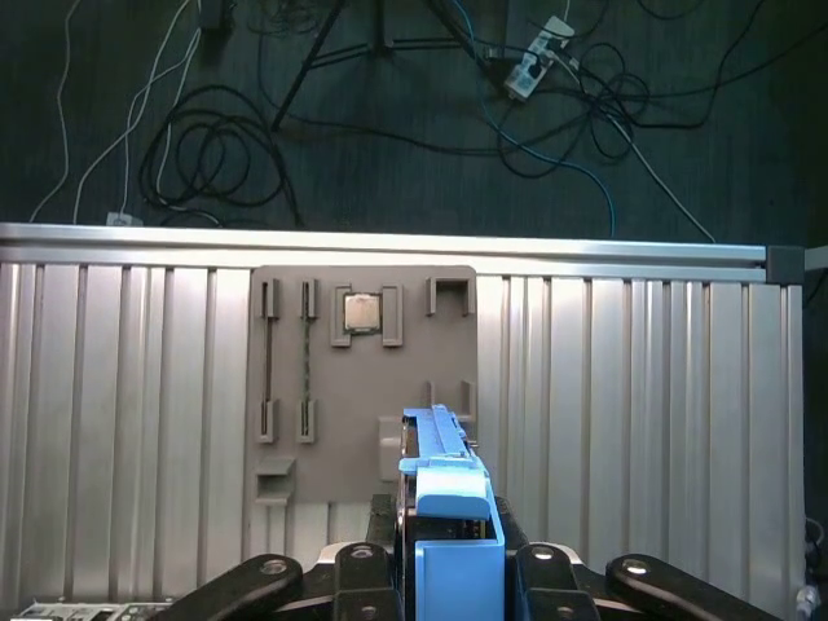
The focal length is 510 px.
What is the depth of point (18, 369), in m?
0.467
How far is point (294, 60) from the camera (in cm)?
131.7
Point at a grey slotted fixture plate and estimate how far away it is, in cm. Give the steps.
Position in the image: (390, 333)
Opposite edges: (362, 267), (362, 500)
Size in the image = 500 - 267 = 233 px
Real size: about 21.4 cm
Distance from the camera = focal length * real size / size in the image = 510 * 21.4 / 233 = 46.8 cm
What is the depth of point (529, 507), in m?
0.481
